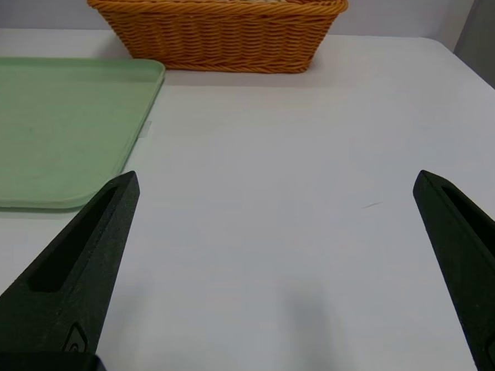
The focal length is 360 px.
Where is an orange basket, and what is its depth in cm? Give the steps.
Pixel: (198, 32)
Endpoints: (117, 34), (325, 34)
Size in pixels = 325 - 117 = 208 px
Physical size: about 24.2 cm
Depth = focal length * physical size / size in pixels = 360 * 24.2 / 208 = 41.9 cm
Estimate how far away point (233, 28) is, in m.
0.403
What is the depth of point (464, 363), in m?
0.181
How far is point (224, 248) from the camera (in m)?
0.237
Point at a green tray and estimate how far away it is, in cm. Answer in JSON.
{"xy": [13, 130], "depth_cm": 33.5}
